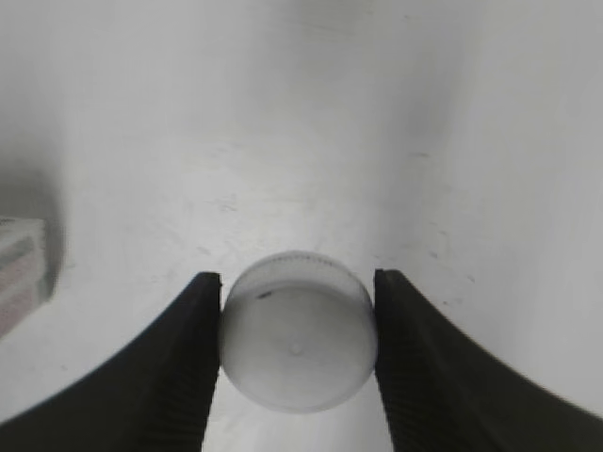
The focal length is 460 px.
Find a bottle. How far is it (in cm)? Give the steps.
Location: (298, 344)
Endpoints: (298, 251), (298, 412)
Apparent size = 412 − 251 = 161 px
Actual size ≈ 3.8 cm
Distance from the camera = focal length × actual size / apparent size = 460 × 3.8 / 161 = 10.9 cm
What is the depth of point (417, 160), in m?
0.262
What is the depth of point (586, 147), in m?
0.260
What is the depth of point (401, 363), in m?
0.095
